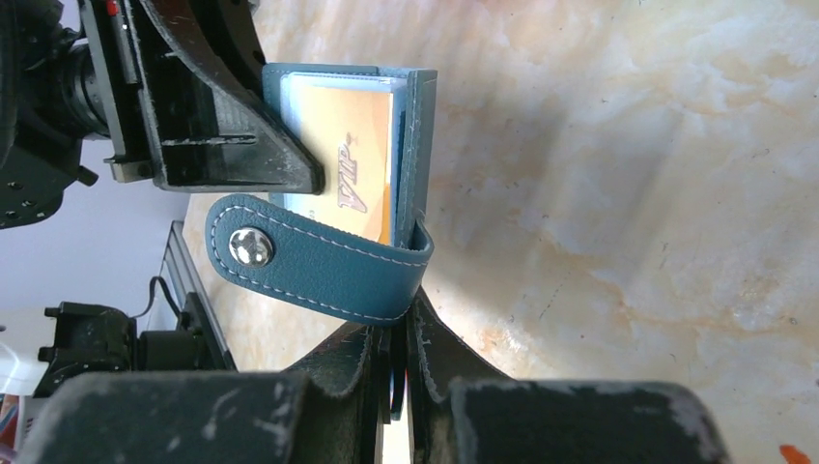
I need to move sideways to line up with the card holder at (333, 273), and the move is 13 mm to the left.
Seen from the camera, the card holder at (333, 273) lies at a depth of 94 mm.
